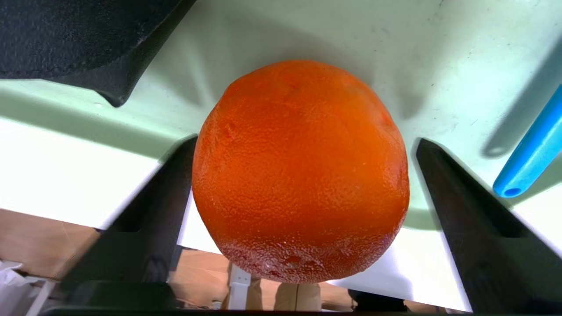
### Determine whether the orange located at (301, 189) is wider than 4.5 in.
no

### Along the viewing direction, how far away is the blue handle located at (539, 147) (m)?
Around 0.116 m.

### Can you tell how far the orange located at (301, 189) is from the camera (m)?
That's 0.067 m.

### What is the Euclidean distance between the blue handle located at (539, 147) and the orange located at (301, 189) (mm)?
roughly 113 mm

